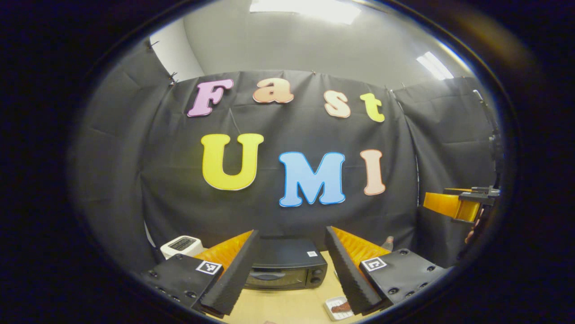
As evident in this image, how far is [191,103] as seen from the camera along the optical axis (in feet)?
2.353

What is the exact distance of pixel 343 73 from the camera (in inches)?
70.13

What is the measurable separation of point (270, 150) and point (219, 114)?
40.2 cm

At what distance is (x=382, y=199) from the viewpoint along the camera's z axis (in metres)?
0.758

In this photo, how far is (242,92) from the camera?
0.779 metres

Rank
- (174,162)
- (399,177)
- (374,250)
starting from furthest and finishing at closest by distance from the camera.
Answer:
1. (399,177)
2. (174,162)
3. (374,250)

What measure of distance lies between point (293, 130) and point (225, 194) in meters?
0.548

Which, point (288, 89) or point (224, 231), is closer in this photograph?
point (224, 231)

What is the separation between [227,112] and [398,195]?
1247mm

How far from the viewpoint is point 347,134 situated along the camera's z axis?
82.8cm

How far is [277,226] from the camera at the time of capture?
2.334ft

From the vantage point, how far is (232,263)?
74 millimetres

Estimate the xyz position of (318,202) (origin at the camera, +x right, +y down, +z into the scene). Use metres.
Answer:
(0.164, 0.233, 0.746)

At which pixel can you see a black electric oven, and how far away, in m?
(286, 267), 0.353 m

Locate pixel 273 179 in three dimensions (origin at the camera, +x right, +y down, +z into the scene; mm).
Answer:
(-78, 88, 743)

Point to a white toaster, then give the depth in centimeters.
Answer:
(181, 246), 40.2 centimeters

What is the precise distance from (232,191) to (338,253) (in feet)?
2.296

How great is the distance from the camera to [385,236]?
706mm

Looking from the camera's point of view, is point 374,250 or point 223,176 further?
point 223,176
